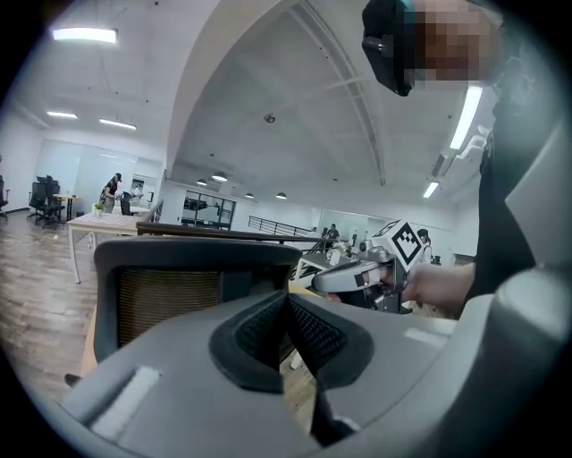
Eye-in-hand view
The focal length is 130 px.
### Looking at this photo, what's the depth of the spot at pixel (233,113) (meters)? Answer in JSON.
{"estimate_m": 2.324}

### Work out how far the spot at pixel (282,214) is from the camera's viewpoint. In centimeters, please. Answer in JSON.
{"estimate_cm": 645.1}

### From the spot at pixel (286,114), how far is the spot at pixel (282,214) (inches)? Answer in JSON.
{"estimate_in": 175.9}

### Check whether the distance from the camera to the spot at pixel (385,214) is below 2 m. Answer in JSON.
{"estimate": false}

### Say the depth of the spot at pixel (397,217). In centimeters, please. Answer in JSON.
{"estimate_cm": 424.6}

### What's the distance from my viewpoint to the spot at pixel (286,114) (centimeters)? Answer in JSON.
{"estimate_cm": 233.6}

